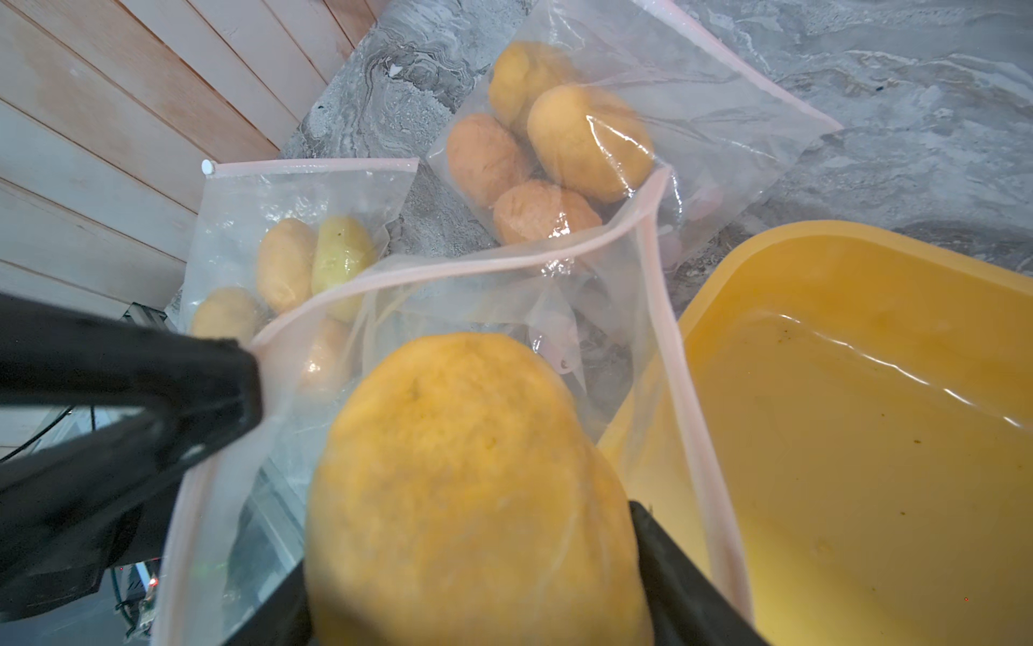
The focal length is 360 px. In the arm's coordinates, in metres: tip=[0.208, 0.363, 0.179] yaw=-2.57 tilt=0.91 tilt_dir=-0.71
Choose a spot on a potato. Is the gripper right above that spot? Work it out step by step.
Potato: pixel (464, 476)
Where the gripper would land: (497, 524)
Error right in the image ≈ 0.007 m (measured parallel to the ground, though from here the point appears left of the landing spot)
Error up in the image ≈ 0.011 m
Image right, in the arm's axes = (cos(yaw), sin(yaw)) = (cos(-2.57), sin(-2.57)) = (-0.841, -0.541)
Image up, in the arm's axes = (-sin(yaw), cos(yaw)) = (0.541, -0.841)
Move = error right * image right + error up * image up = 0.007 * (-0.841, -0.541) + 0.011 * (0.541, -0.841) = (0.000, -0.013) m
Target = tip + move = (0.208, 0.363) + (0.000, -0.013) = (0.208, 0.350) m
Distance to move = sqrt(0.000^2 + (-0.013)^2) = 0.013 m
Lined up (within 0.02 m)? 0.013 < 0.02, so yes
